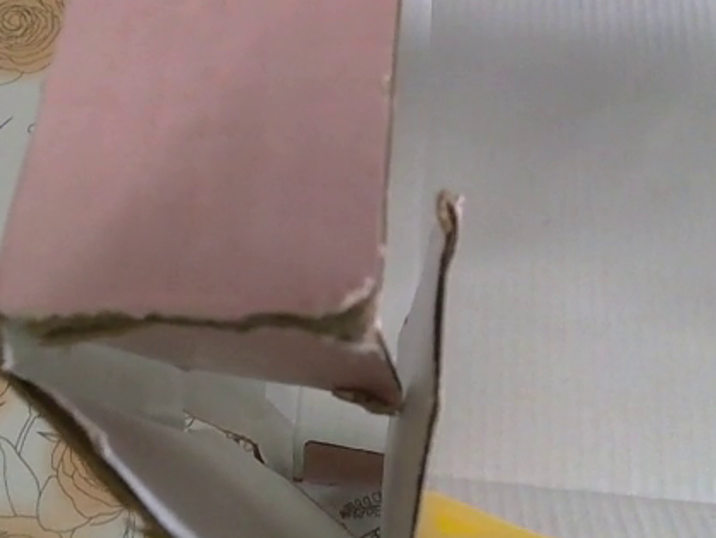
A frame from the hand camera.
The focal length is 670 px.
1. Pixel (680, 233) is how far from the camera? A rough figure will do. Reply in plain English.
Estimated at 206 mm.
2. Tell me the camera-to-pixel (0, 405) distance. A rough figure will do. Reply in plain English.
It's 164 mm away.
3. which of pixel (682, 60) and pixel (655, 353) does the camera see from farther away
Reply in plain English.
Pixel (682, 60) is the more distant one.
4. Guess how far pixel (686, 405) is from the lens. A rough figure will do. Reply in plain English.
Pixel (686, 405) sits about 185 mm away.
